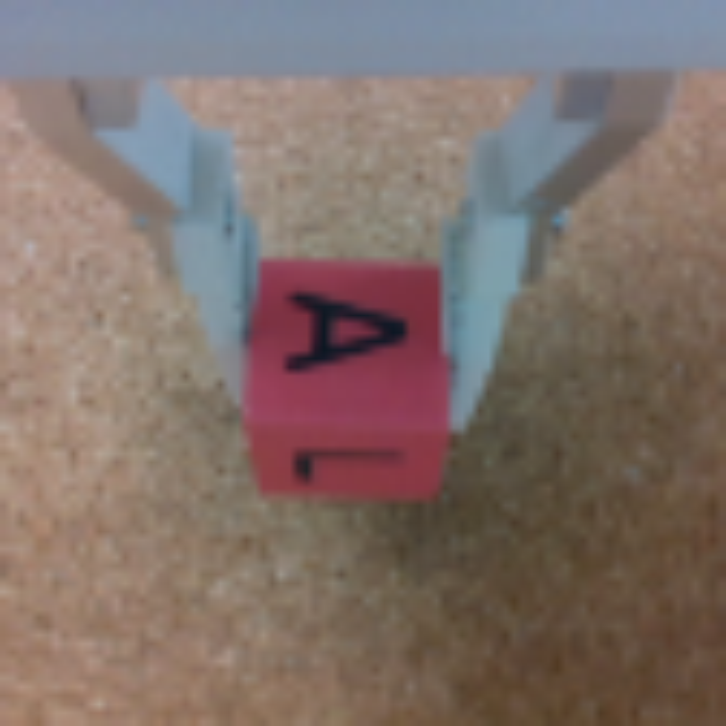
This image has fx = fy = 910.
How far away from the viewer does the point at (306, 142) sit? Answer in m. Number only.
0.296
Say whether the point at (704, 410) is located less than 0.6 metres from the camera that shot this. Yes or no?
yes
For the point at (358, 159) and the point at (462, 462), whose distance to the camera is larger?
point at (358, 159)
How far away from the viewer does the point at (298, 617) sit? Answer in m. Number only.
0.210
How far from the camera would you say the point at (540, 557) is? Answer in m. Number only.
0.216
